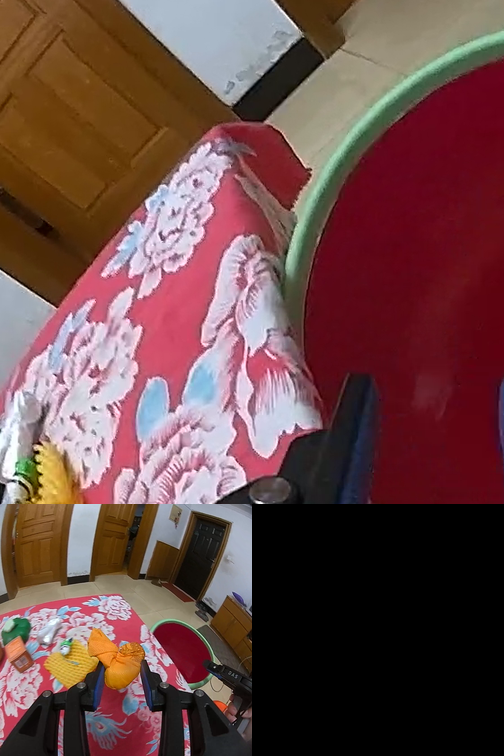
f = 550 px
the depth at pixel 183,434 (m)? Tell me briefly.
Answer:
Roughly 0.25 meters from the viewpoint.
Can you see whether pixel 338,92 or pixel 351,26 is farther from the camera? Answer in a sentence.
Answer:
It's pixel 351,26.
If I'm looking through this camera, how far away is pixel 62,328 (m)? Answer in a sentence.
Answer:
Its depth is about 0.48 meters.
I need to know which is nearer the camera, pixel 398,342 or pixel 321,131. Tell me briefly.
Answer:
Pixel 398,342, by the look of it.
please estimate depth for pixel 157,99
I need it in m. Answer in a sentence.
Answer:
I'd estimate 2.01 meters.
